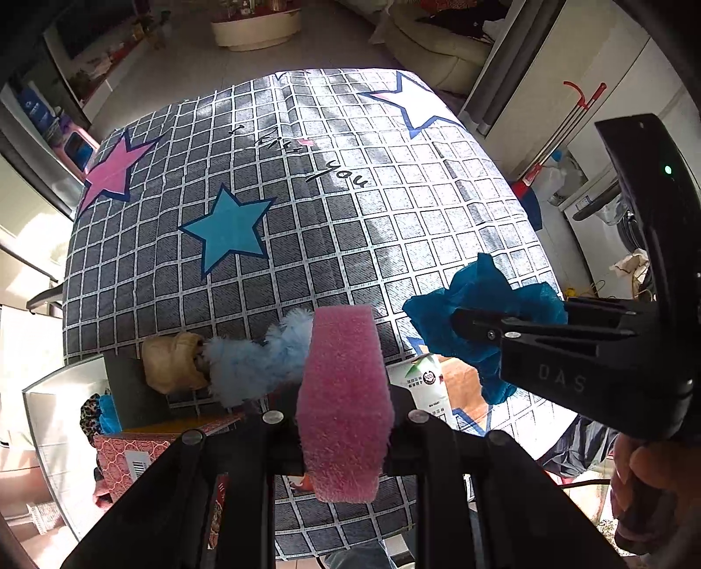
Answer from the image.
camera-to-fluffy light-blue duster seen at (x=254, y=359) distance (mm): 237
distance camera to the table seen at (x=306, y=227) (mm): 318
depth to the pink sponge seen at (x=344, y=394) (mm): 71
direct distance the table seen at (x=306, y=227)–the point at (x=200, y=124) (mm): 323
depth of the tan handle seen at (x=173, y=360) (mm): 217
